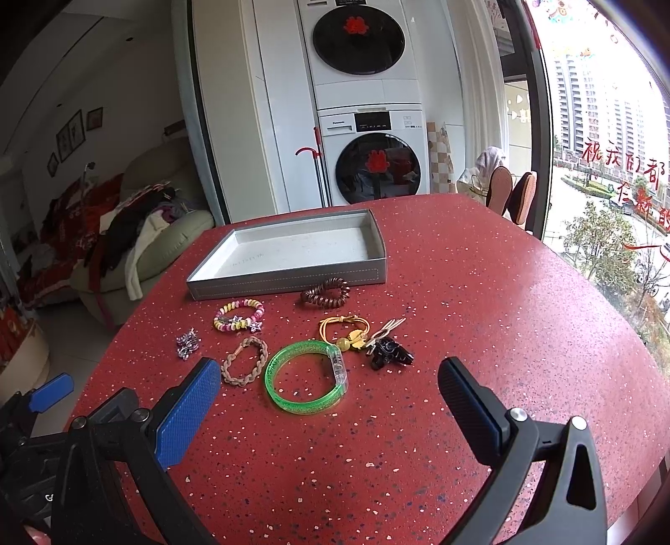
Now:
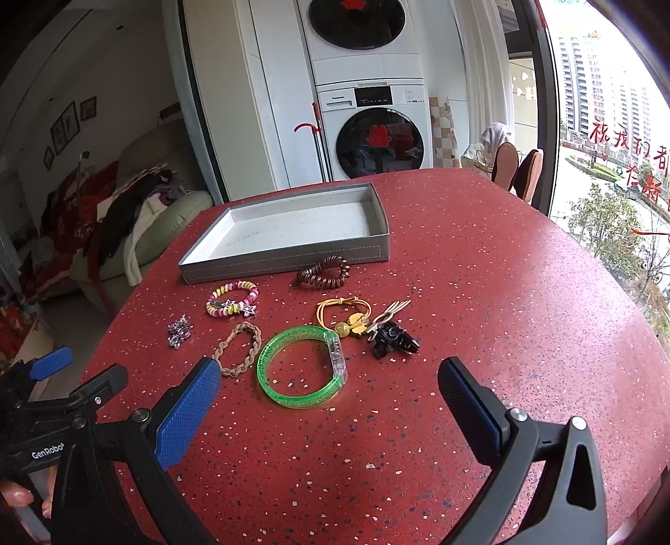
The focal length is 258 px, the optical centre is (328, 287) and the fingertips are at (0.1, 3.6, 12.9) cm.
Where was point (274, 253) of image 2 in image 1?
[278, 274]
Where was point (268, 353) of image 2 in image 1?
[275, 365]
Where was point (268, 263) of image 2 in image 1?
[273, 284]
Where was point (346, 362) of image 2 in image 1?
[347, 373]
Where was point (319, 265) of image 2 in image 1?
[321, 286]
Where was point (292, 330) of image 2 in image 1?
[297, 345]
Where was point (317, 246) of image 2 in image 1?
[319, 268]
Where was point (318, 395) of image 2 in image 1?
[322, 402]
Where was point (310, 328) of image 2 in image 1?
[313, 343]
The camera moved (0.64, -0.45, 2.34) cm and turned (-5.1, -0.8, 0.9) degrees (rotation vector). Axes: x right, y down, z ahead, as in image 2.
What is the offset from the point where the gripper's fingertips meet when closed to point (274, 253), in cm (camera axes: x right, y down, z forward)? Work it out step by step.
Same point in image 1: (278, 274)
Lens distortion: small
With the camera's turn undone = (278, 274) rotated by (5.1, 0.8, -0.9) degrees = (281, 252)
Parallax in x = 281 - 274 = 7 px, too small to triangulate
Depth ≈ 30.4 cm
Right of the camera = (x - centre x) × depth / focal length = (274 - 328) × 30.4 / 258 = -6.4 cm
Down from the camera = (y - centre y) × depth / focal length = (253 - 287) × 30.4 / 258 = -4.0 cm
From the fingertips = (right, down, depth) - fingertips = (-6.4, -4.0, 30.4) - (0.1, 3.6, 12.9) = (-6.5, -7.6, 17.5) cm
Between the fingers? no
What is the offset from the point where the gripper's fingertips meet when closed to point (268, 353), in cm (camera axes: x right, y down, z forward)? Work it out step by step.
Same point in image 1: (275, 365)
Lens distortion: small
With the camera's turn undone = (275, 365) rotated by (5.1, 0.8, -0.9) degrees = (281, 341)
Parallax in x = 281 - 268 = 13 px
Pixels from centre = 281 - 328 = -47 px
Depth = (focal length × move right - pixels from centre × move ahead) / parallax = (258 × 0.64 - (-47) × 2.34) / 13 = (165.12 - (-109.98)) / 13 = 275.1 / 13 = 21.2 cm
Right of the camera ≈ -5.1 cm
Down from the camera ≈ 5.7 cm
From the fingertips = (right, down, depth) - fingertips = (-5.1, 5.7, 21.2) - (0.1, 3.6, 12.9) = (-5.2, 2.1, 8.3) cm
Between the fingers? no
